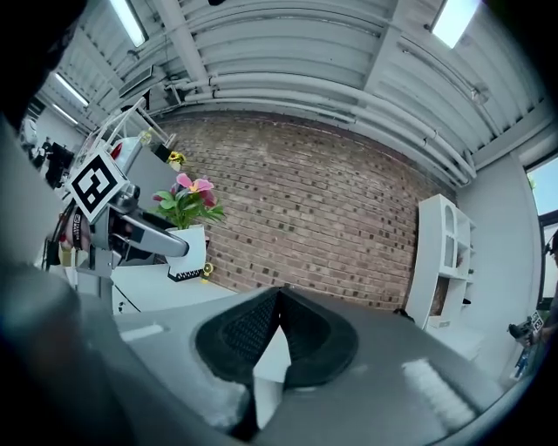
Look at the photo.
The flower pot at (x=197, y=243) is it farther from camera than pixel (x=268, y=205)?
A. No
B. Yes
A. No
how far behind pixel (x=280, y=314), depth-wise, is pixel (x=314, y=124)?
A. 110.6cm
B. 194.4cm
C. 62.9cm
A. 110.6cm
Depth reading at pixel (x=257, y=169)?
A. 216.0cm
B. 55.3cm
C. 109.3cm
C. 109.3cm
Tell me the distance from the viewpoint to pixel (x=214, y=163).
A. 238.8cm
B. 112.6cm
B. 112.6cm
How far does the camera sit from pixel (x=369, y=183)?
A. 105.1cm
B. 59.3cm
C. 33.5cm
A. 105.1cm
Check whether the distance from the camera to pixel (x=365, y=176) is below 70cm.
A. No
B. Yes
A. No
